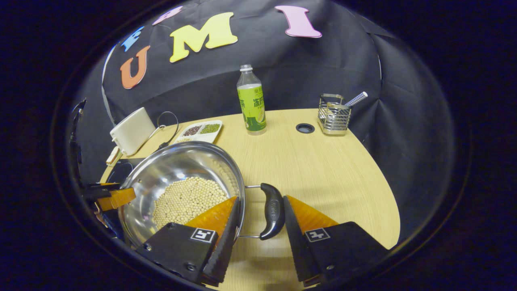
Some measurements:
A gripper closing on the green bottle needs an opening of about 6.0 cm.
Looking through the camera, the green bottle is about 29.8 cm away.
